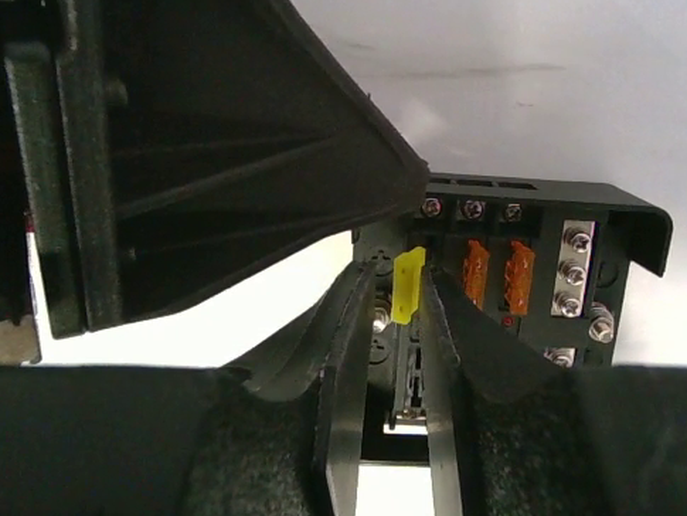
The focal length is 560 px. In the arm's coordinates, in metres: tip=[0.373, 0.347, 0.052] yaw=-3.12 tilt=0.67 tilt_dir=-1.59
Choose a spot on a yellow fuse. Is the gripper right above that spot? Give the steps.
Yellow fuse: pixel (407, 267)
Going straight down, the gripper lands at: (385, 275)
Offset right in the image ≈ 0.006 m
Offset up in the image ≈ 0.003 m
Image right, in the arm's axes = (cos(yaw), sin(yaw)) = (cos(-3.12), sin(-3.12)) = (-1.000, -0.022)
Image up, in the arm's axes = (-sin(yaw), cos(yaw)) = (0.022, -1.000)
Move = offset right × image right + offset up × image up = 0.006 × (-1.000, -0.022) + 0.003 × (0.022, -1.000) = (-0.006, -0.003) m
Goal = tip + move = (0.373, 0.347) + (-0.006, -0.003) = (0.367, 0.344) m
Length of the move = √((-0.006)² + (-0.003)²) = 0.007 m
Lined up (within 0.02 m)? 0.007 < 0.02, so yes
